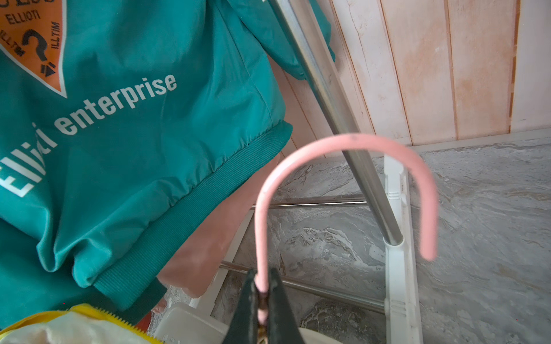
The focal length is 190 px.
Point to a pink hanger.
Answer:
(343, 141)

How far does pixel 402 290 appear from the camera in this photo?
0.827ft

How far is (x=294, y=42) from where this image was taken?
136 mm

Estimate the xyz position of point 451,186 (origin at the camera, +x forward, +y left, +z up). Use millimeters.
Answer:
(338, -289, -23)

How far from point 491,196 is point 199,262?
48.7 cm

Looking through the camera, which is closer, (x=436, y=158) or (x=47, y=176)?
(x=47, y=176)

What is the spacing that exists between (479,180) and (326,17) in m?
0.35

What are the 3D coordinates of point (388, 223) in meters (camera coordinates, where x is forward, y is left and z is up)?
(0.253, -0.141, -0.061)

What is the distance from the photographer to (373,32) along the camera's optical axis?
339mm

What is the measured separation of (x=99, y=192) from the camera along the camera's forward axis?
19.0cm

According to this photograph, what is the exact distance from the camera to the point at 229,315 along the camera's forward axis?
1.339 feet

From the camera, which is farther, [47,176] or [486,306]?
[486,306]

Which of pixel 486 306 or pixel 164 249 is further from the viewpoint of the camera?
pixel 486 306

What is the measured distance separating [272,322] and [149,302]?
0.27 meters

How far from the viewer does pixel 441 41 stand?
0.31 m

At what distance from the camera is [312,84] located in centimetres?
15.4

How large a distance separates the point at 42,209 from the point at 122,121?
10.6 cm

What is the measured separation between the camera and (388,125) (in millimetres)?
435
